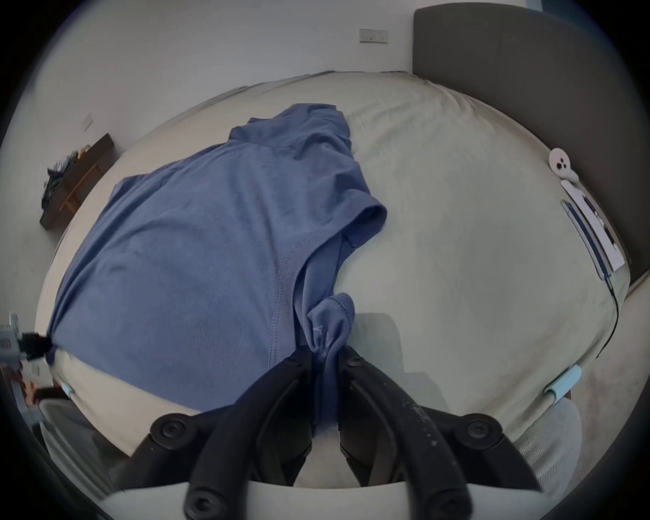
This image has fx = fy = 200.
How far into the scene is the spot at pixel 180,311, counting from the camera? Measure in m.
0.148 metres
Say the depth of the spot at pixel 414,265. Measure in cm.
14.7 centimetres
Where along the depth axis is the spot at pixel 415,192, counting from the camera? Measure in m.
0.182 metres
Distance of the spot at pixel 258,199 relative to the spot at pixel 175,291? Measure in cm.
12.4 centimetres
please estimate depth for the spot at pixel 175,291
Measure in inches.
6.2 inches
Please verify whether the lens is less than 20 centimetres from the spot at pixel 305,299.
yes
